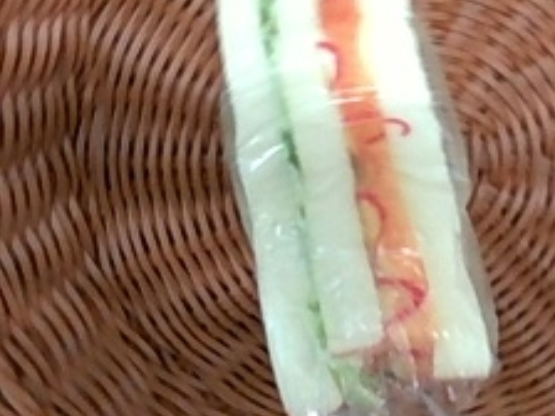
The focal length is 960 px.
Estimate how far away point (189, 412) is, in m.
0.32
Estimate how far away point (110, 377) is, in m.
0.31
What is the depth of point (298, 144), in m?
0.23
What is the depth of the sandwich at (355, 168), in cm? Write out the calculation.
Physical size ≈ 5.3 cm
Edge pixels: (240, 191), (461, 148)
Apparent size = √((461 − 240)² + (191 − 148)²) = 225 px
Distance = focal length × physical size / apparent size = 960 × 5.3 / 225 = 22.6 cm
